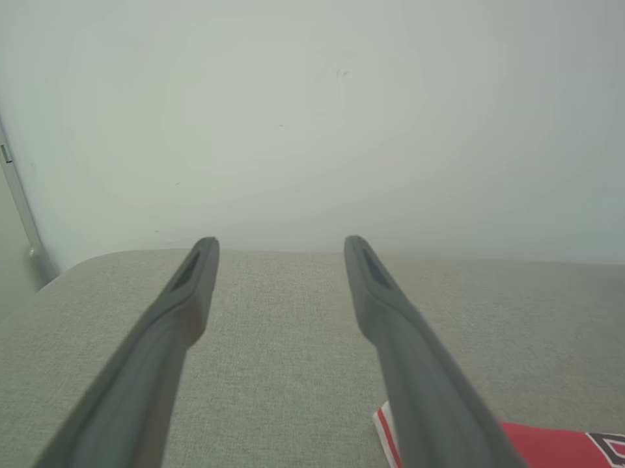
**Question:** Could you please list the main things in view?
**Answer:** Gripper fingers, grey surface, pale wall, red-and-white item

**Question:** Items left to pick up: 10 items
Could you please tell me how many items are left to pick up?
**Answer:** There are 10 items left to pick up.

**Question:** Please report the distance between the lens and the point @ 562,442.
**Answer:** 21.8 centimeters

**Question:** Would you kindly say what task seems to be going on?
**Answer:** No clear task is visible, as the gripper is open and holding nothing.

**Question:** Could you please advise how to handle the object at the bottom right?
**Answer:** Grasp it gently by an edge.

